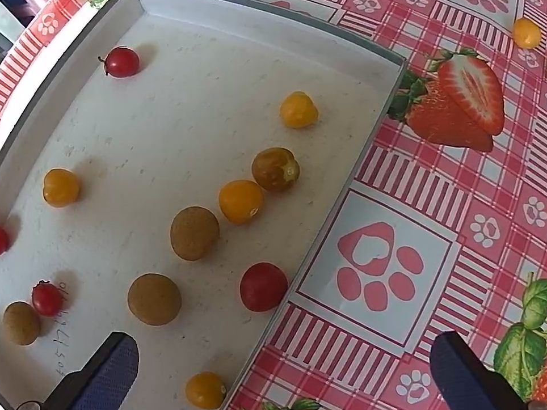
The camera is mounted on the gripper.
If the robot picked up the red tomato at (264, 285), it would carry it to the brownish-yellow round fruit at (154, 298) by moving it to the left in the frame.
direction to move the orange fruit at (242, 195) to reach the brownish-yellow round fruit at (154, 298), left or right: left
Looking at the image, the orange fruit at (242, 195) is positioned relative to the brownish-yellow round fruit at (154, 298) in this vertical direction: up.
